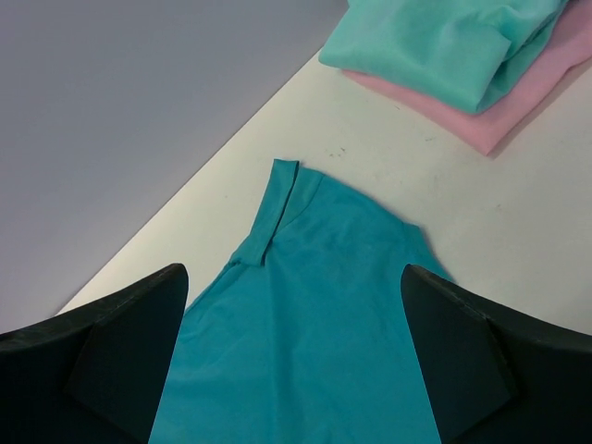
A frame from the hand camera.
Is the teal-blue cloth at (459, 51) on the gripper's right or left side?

right

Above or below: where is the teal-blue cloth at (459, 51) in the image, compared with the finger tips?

above

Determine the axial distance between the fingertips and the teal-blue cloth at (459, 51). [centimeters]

about 23.1 centimeters

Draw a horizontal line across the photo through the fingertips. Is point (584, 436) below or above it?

below

